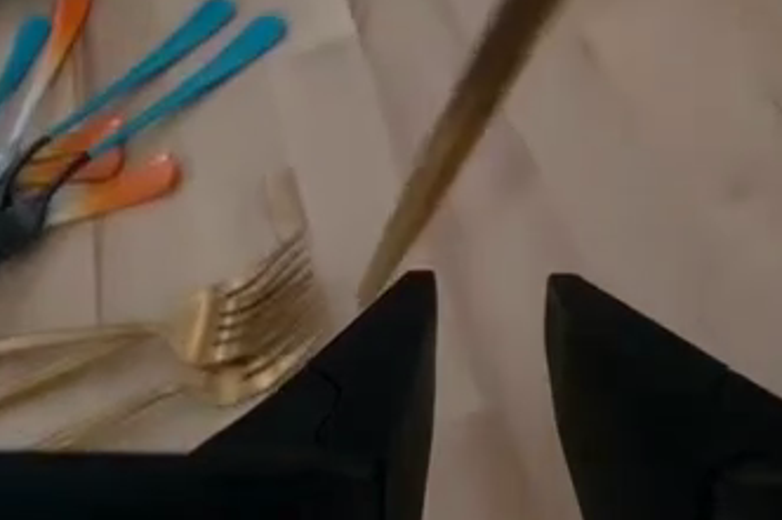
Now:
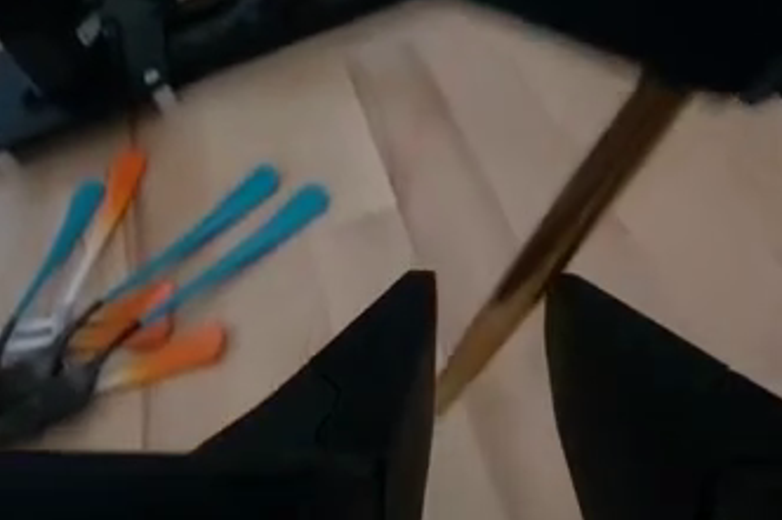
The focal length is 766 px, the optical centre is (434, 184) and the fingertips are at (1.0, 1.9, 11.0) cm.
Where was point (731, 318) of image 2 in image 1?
[703, 140]
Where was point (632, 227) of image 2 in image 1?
[600, 46]
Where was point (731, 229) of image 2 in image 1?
[708, 50]
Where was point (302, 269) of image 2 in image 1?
[258, 99]
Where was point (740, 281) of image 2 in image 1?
[715, 102]
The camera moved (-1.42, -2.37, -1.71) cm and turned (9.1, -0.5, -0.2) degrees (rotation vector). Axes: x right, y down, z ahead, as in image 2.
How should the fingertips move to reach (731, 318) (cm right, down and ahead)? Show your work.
In image 1: (703, 140)
Lens distortion: small
With the camera's turn undone = (703, 140) rotated by (-9.1, 0.5, 0.2) degrees = (711, 263)
Parallax in y = 263 - 318 = -55 px
Pixels from centre = 263 - 184 = 79 px
Depth = (focal length * move down - pixels from centre * move ahead) / parallax = (766 * (-2.37) - 79 * (-1.71)) / (-55) = (-1815.42 - (-135.09)) / (-55) = -1680.33 / (-55) = 30.6 cm
Right of the camera = (x - centre x) * depth / focal length = (731 - 434) * 30.6 / 766 = 11.9 cm
Down from the camera = (y - centre y) * depth / focal length = (318 - 184) * 30.6 / 766 = 5.4 cm
From the fingertips = (right, down, depth) - fingertips = (11.9, 5.4, 30.6) - (1.0, 1.9, 11.0) = (10.9, 3.5, 19.6) cm
Between the fingers? no
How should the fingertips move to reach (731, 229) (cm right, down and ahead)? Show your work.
In image 1: (708, 50)
Lens distortion: small
With the camera's turn undone = (708, 50) rotated by (-9.1, 0.5, 0.2) degrees = (712, 174)
Parallax in y = 174 - 229 = -55 px
Pixels from centre = 174 - 184 = -10 px
Depth = (focal length * move down - pixels from centre * move ahead) / parallax = (766 * (-2.37) - (-10) * (-1.71)) / (-55) = (-1815.42 - 17.1) / (-55) = -1832.52 / (-55) = 33.3 cm
Right of the camera = (x - centre x) * depth / focal length = (731 - 434) * 33.3 / 766 = 12.9 cm
Down from the camera = (y - centre y) * depth / focal length = (229 - 184) * 33.3 / 766 = 2.0 cm
From the fingertips = (right, down, depth) - fingertips = (12.9, 2.0, 33.3) - (1.0, 1.9, 11.0) = (11.9, 0.1, 22.3) cm
Between the fingers? no
